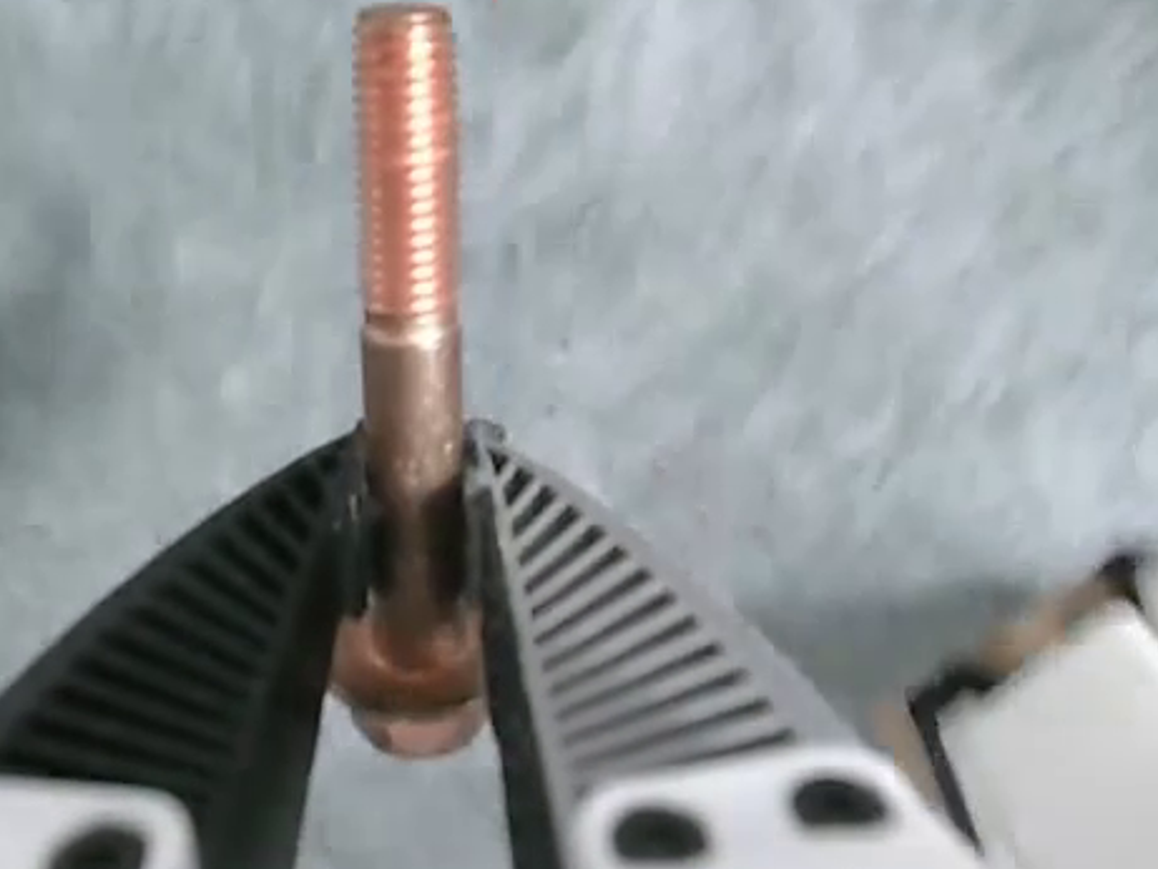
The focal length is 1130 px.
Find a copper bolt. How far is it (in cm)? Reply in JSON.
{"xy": [405, 184], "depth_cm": 11.8}
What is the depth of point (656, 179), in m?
0.209
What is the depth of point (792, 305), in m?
0.216
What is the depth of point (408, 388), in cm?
12.3
